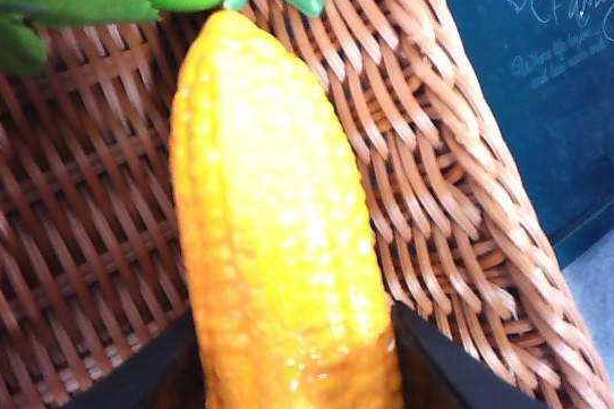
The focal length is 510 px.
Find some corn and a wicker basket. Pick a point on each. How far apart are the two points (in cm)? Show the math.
Corn: at (289, 297), depth ≈ 9.1 cm
Wicker basket: at (58, 269), depth ≈ 12.3 cm
Offset across the image ≈ 5.6 cm
Depth offset = 12.3 − 9.1 = 3.2 cm
Distance = √(offset across the image² + depth offset²) = √(5.6² + 3.2²) = 6.4 cm
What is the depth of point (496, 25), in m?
0.196
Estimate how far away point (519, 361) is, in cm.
12.5
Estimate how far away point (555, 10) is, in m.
0.209
